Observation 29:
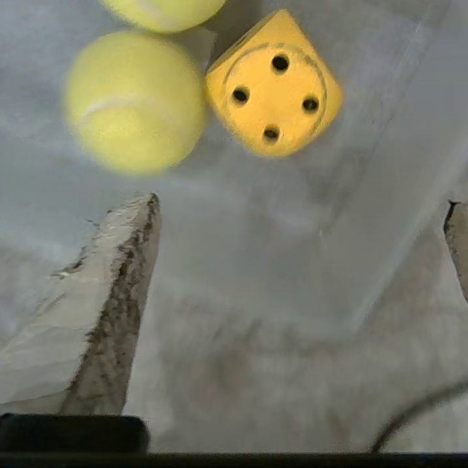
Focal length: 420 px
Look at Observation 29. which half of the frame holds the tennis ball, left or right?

left

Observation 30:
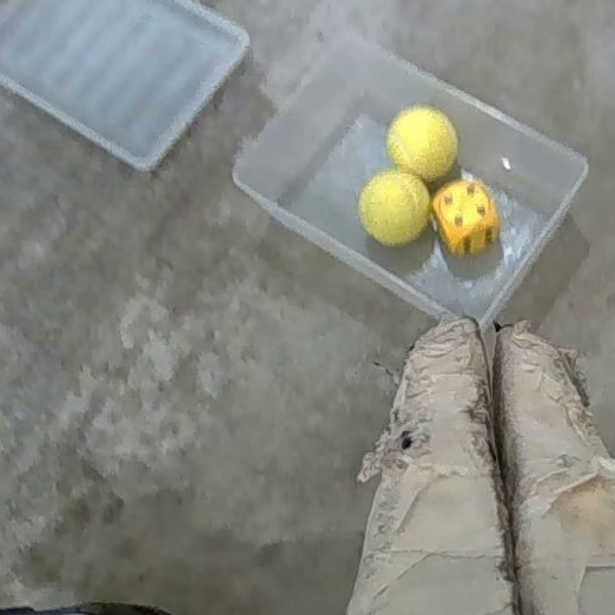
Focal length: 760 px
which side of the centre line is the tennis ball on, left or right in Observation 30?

right

